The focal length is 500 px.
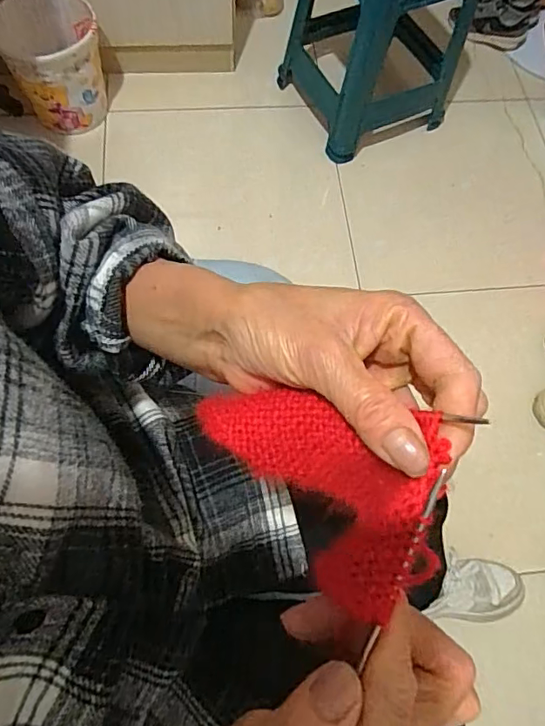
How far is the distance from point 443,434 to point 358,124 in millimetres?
1230

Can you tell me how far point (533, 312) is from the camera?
1167mm

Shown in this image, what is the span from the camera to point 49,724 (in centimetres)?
24.6

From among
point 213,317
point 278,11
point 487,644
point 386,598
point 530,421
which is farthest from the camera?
point 278,11

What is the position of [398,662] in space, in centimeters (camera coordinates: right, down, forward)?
(4.0, 9.5, 17.2)

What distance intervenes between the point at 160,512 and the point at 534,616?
896mm

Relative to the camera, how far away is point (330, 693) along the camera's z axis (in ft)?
0.566

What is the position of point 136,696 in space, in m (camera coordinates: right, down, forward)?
(-0.087, 0.210, 0.341)

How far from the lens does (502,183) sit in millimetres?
1252

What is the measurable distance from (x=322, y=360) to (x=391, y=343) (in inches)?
1.36

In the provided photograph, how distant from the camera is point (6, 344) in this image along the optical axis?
0.224 m

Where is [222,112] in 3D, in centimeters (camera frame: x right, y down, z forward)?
(-14.2, -71.3, 135.8)

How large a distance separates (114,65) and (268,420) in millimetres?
1492

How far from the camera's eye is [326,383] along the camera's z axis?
0.637ft

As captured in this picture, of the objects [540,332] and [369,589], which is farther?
[540,332]

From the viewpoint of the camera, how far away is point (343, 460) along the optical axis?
0.215m

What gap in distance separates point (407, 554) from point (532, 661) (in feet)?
3.390

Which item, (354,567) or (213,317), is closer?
(354,567)

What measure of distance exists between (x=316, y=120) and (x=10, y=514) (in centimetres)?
137.2

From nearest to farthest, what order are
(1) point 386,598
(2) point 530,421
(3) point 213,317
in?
(1) point 386,598 < (3) point 213,317 < (2) point 530,421

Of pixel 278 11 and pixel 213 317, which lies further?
pixel 278 11

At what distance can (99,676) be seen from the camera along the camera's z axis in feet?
0.817

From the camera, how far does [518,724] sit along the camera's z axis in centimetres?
95.7
